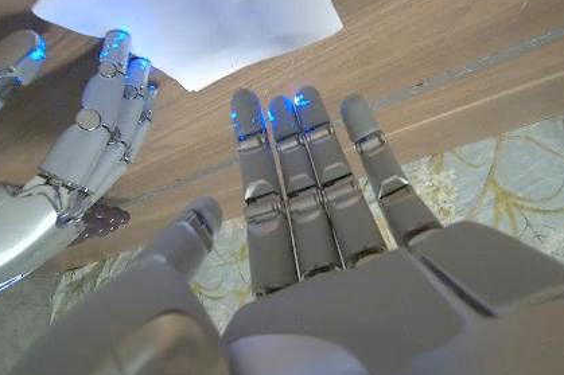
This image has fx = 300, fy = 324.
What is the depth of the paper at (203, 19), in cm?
18.1
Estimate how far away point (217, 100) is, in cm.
27.5
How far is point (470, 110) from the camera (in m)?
0.40
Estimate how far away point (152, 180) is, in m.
0.41
